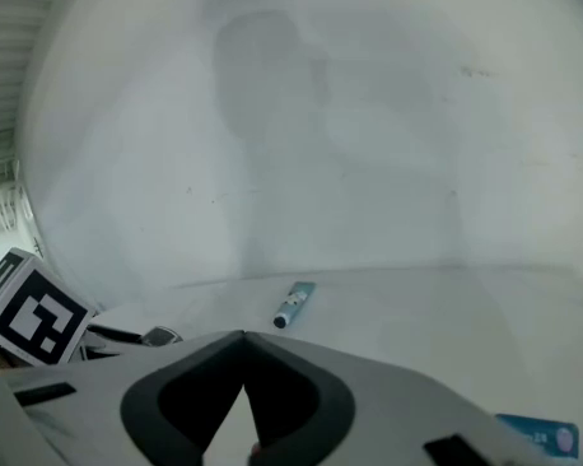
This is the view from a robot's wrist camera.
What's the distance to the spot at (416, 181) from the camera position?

11.3 in

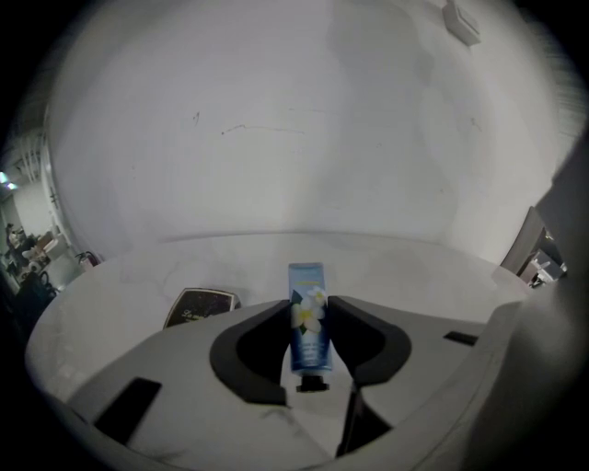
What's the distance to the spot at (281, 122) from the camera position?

6.9 in

